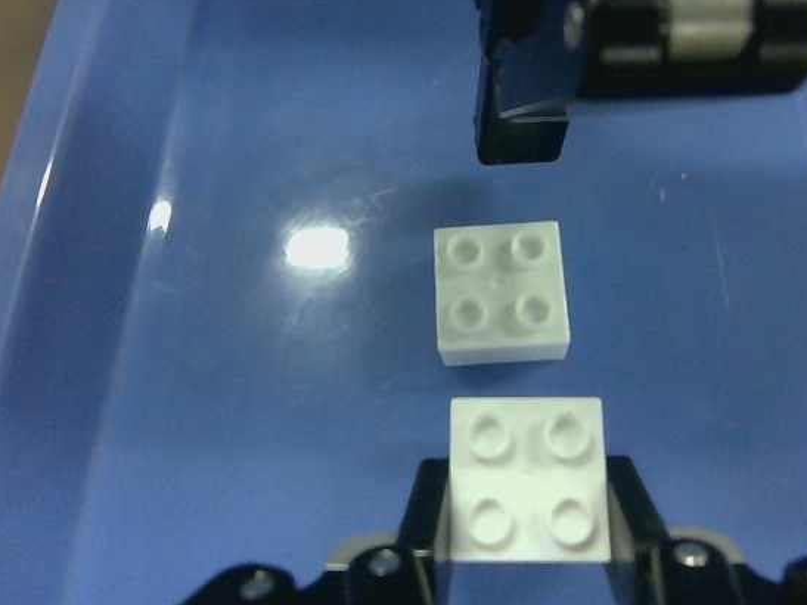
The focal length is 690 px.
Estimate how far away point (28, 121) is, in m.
0.183
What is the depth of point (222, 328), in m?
0.189
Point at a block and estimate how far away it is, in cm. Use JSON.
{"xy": [525, 456], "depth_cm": 14.2}
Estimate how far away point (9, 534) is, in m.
0.159
